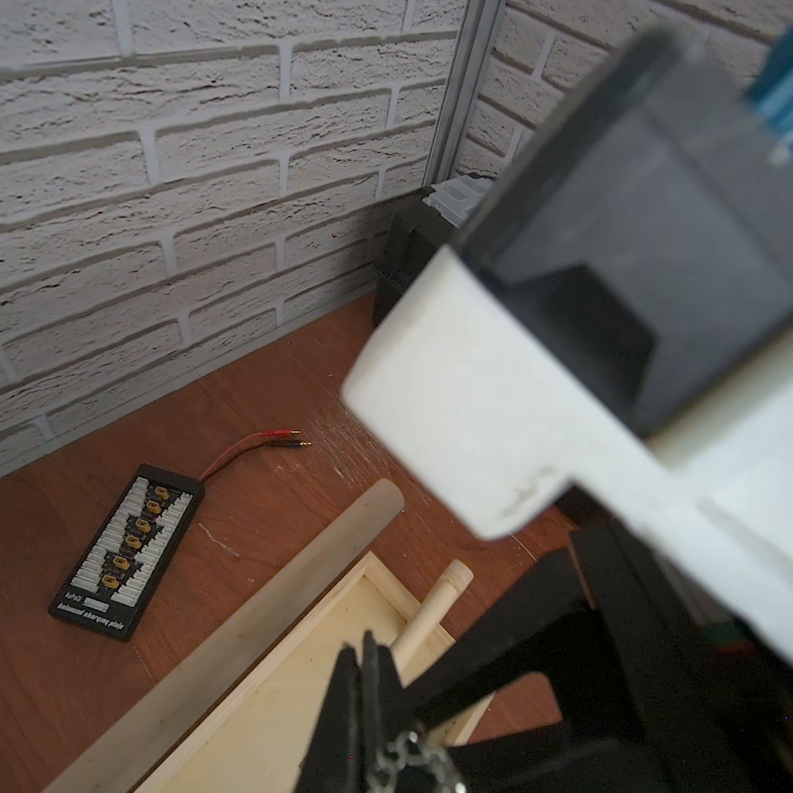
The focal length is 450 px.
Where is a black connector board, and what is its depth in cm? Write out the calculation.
Location: (110, 585)
Opposite edges: (97, 533), (164, 568)
Size in the image = sqrt((164 - 97)^2 + (568 - 533)^2) = 76 px
Physical size: about 7.1 cm
Depth = focal length * physical size / size in the image = 450 * 7.1 / 76 = 42.0 cm
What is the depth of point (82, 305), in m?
0.433
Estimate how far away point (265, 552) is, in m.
0.440
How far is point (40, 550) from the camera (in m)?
0.409
